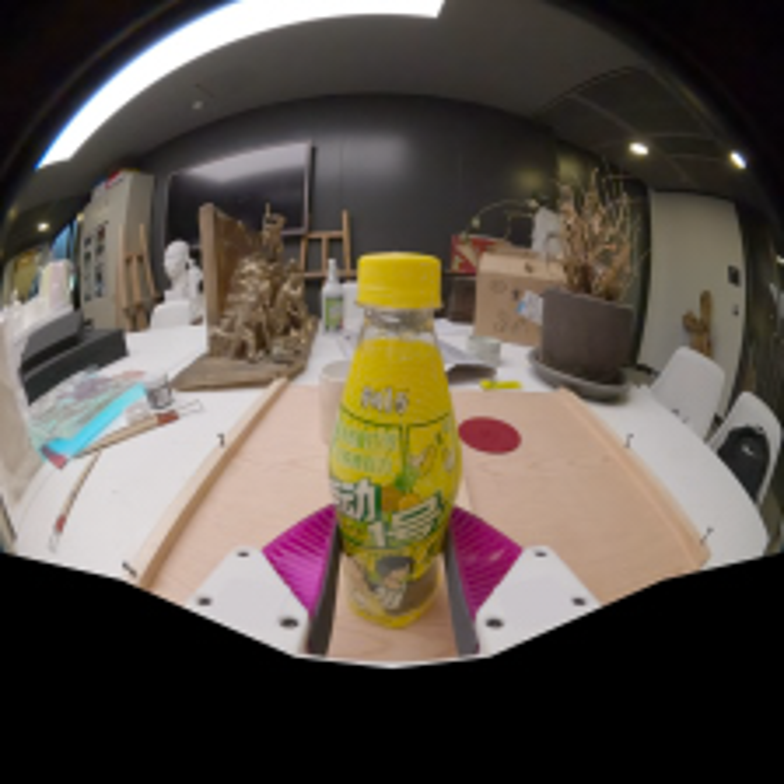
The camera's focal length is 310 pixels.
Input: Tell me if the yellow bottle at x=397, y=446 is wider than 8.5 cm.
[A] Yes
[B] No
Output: B
